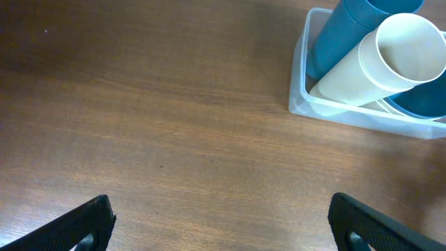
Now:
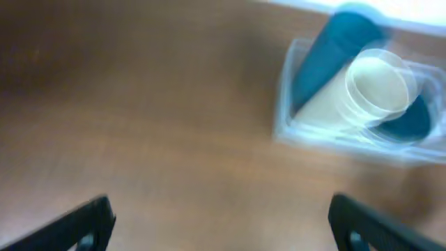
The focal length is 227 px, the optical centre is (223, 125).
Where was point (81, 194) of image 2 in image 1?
[100, 169]
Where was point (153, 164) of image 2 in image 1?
[167, 141]
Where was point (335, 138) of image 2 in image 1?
[354, 113]
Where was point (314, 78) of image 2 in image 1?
[334, 49]
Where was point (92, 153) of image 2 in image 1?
[107, 130]
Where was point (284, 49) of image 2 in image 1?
[301, 20]
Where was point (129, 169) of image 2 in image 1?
[144, 146]
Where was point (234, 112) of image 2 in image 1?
[248, 88]
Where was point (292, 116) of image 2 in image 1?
[308, 91]
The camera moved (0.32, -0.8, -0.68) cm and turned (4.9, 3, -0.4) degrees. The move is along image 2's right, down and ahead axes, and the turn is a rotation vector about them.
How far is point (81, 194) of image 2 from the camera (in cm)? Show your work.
Same point in image 1: (100, 169)
Lens distortion: small
Without the rotation = (100, 169) rotated by (-4.9, -3, 0.4) degrees = (81, 190)
Shift in y = 190 - 194 = -4 px, too small to triangulate
Depth by eye ~ 39.1 cm
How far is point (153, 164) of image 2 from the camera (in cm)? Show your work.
Same point in image 1: (167, 141)
Lens distortion: small
Without the rotation = (167, 141) rotated by (-4.9, -3, 0.4) degrees = (153, 161)
Shift in y = 161 - 164 = -3 px, too small to triangulate
Depth by eye ~ 42.1 cm
